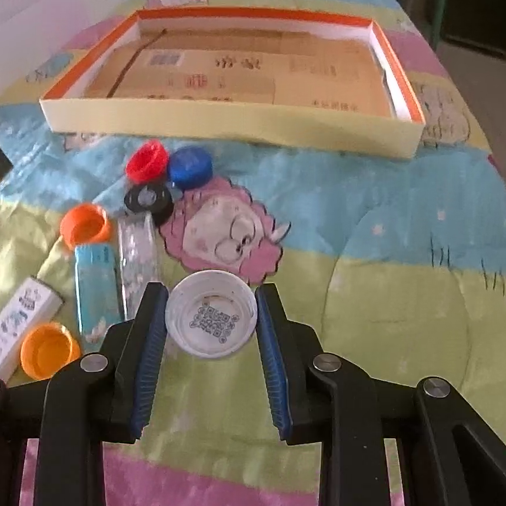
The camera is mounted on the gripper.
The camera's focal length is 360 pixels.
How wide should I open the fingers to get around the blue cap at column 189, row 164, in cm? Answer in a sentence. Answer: The span of the blue cap at column 189, row 164 from edge to edge is 2.8 cm.
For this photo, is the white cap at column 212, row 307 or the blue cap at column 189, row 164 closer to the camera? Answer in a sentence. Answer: Of the white cap at column 212, row 307 and the blue cap at column 189, row 164, the lower depth value goes to the white cap.
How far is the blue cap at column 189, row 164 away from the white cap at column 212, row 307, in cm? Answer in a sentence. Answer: The distance separating the blue cap at column 189, row 164 and the white cap at column 212, row 307 is roughly 12.6 cm.
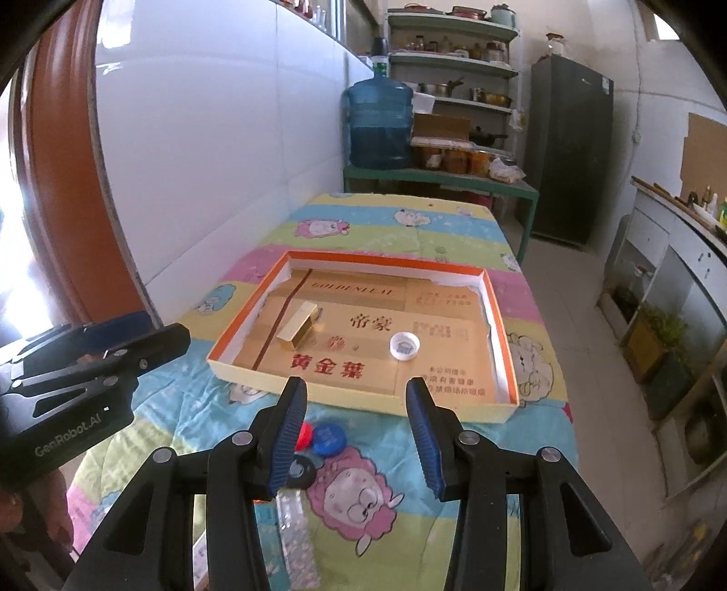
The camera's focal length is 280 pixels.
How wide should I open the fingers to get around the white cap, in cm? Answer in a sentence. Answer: The span of the white cap from edge to edge is 3.2 cm.
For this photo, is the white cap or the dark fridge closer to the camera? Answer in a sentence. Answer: Of the white cap and the dark fridge, the lower depth value goes to the white cap.
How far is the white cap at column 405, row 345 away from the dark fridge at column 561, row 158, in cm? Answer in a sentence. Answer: The distance separating the white cap at column 405, row 345 and the dark fridge at column 561, row 158 is roughly 205.3 cm.
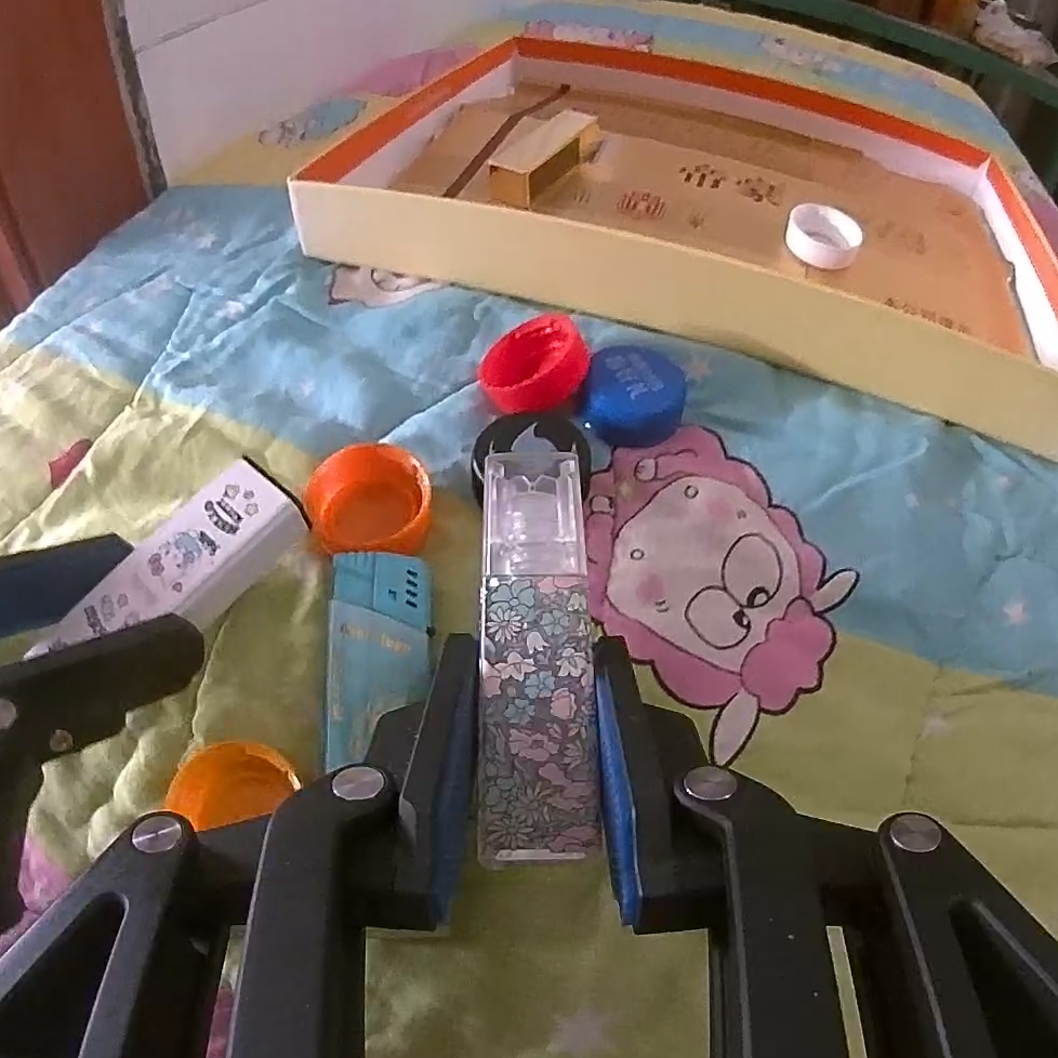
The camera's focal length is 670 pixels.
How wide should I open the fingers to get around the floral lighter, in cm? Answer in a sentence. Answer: The span of the floral lighter from edge to edge is 1.9 cm.
